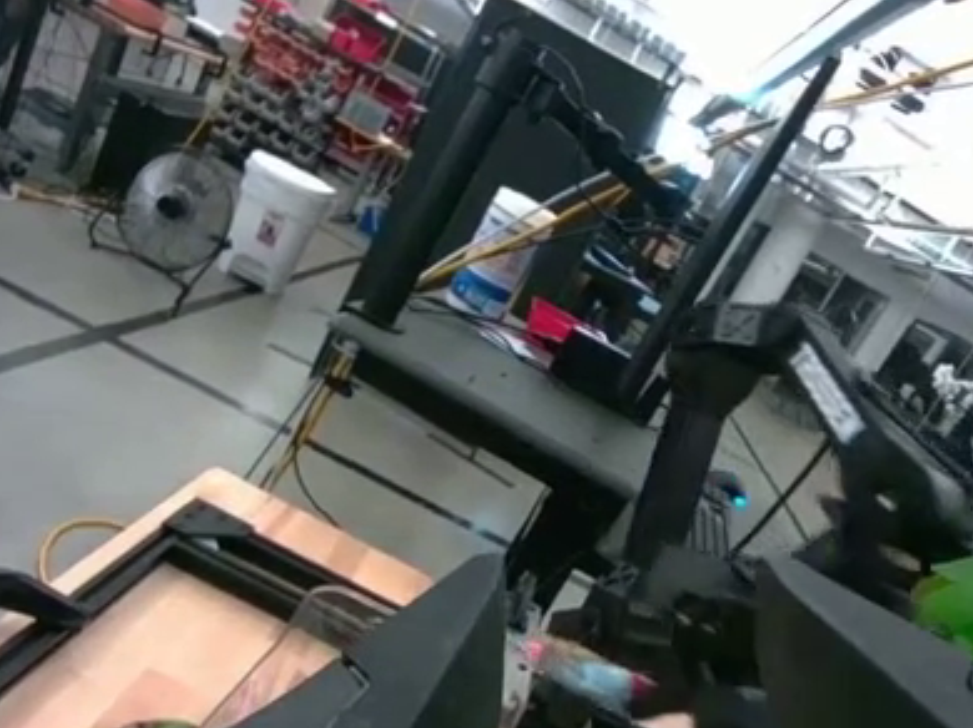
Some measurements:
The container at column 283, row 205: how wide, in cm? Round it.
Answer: 33cm.
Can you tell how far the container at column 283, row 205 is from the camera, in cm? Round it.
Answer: 362cm.
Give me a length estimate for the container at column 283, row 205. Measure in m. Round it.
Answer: 0.56m.
